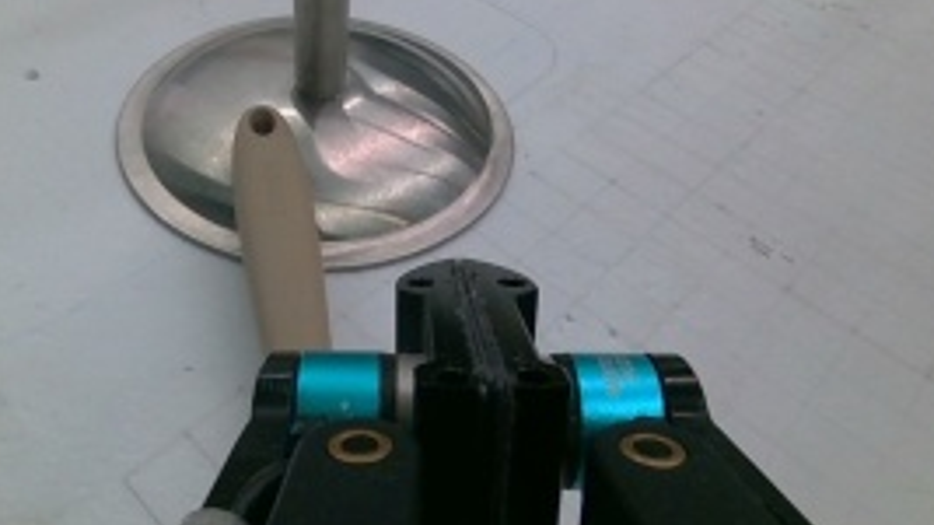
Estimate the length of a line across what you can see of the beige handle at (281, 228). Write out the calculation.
True size ~ 2.2 cm
Opposite edges: (238, 234), (315, 225)
Size in the image = sqrt((315 - 238)**2 + (234 - 225)**2) = 78 px
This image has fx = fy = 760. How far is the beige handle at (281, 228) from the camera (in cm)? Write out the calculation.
Depth = focal length * true size / size in the image = 760 * 2.2 / 78 = 21.4 cm
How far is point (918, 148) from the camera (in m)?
0.315
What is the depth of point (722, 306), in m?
0.247
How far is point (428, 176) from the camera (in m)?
0.273
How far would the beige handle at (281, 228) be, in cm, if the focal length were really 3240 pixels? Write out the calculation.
Depth = focal length * true size / size in the image = 3240 * 2.2 / 78 = 91.4 cm
